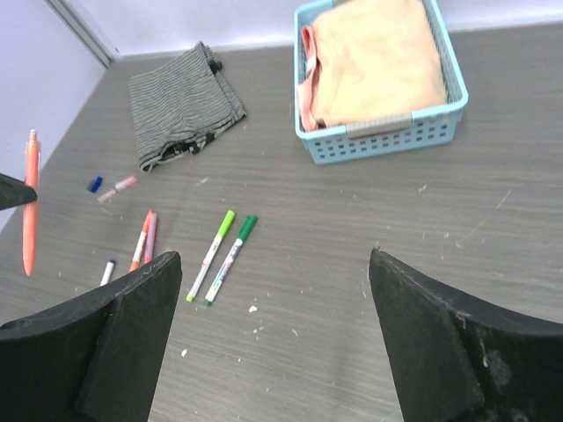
Input: From where the camera sits, is the orange-red pen located at column 33, row 147 closer or farther than the lime-green cap located at column 230, row 217?
Output: closer
Input: The orange-red pen located at column 33, row 147 needs to end up where the small green pen cap located at column 251, row 220 is; how far left/right, up/down and forward/back should it go by the camera's axes? (Unit: meters) Count left and up and forward as positive.
Output: (-0.20, -0.07, 0.17)
Input: are your jaws left of the lime-green cap located at column 230, row 217? Yes or no?
Output: No
